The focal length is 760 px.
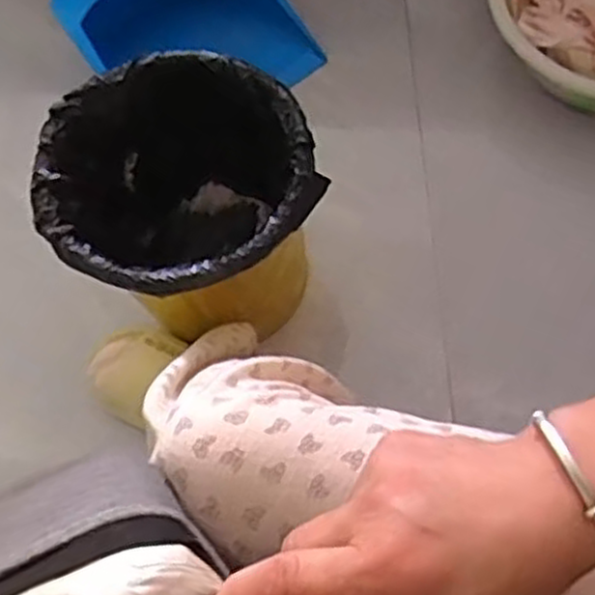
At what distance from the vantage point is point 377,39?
43.05 inches

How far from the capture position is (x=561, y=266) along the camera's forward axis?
3.269ft

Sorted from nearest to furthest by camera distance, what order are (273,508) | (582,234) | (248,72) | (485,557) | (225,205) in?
(485,557), (273,508), (248,72), (225,205), (582,234)

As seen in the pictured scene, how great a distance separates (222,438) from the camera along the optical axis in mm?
432

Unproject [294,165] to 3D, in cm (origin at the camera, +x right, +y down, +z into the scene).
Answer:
(-0.2, -12.1, 69.6)

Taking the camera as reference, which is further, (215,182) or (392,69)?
(392,69)

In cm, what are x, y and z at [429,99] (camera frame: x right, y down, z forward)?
(19.3, -29.0, 108.3)

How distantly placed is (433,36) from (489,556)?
0.98 meters

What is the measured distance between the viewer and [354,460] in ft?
1.39

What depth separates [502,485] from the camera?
28.6cm

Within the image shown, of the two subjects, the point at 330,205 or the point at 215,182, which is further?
the point at 330,205

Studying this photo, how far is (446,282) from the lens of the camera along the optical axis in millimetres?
1004

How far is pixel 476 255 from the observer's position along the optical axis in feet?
3.32

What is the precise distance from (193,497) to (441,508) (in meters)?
0.19

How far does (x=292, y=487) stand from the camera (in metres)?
0.42

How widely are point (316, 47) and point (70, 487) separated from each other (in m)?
0.84

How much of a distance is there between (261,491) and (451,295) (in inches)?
24.89

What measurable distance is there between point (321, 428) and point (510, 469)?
0.16m

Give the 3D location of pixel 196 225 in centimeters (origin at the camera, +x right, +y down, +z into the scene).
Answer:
(-11.3, -8.3, 87.9)

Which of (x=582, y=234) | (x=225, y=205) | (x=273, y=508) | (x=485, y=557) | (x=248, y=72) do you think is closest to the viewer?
(x=485, y=557)

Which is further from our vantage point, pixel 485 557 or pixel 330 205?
pixel 330 205

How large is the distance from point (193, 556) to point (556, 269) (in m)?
0.80

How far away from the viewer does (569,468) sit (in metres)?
0.29
